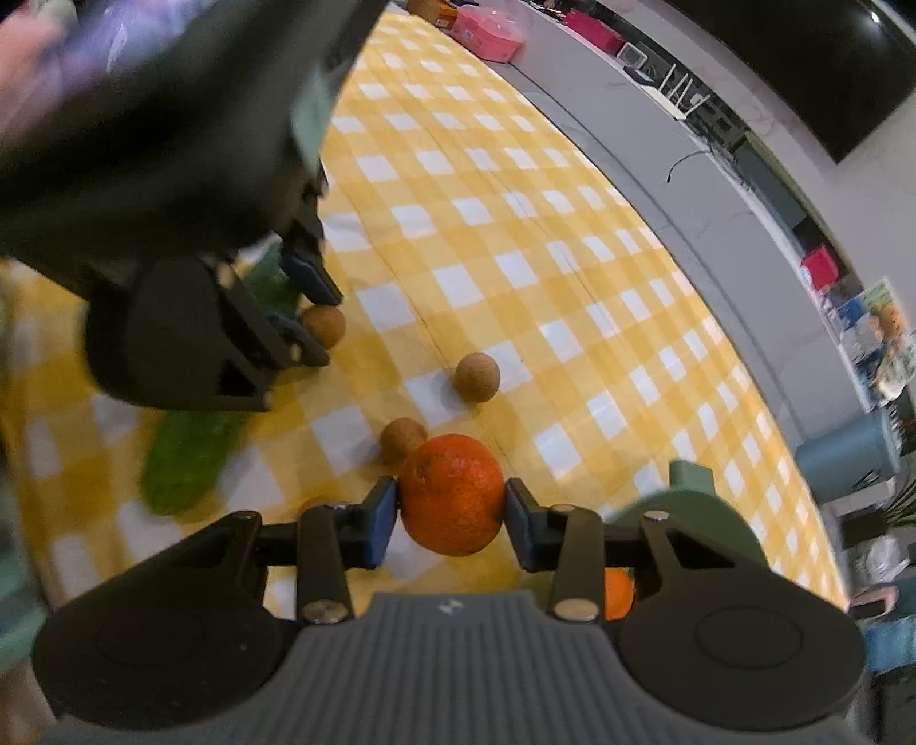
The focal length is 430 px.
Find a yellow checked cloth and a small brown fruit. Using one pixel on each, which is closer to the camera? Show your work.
Yellow checked cloth: pixel (472, 231), depth ~ 31.3 cm
Small brown fruit: pixel (475, 379), depth ~ 23.9 cm
Compare the depths: 23.9 < 31.3
Answer: small brown fruit
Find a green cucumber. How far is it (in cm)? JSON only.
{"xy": [192, 446], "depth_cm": 15.6}
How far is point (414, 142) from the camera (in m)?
0.337
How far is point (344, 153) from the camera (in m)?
0.299
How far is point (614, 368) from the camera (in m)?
0.313
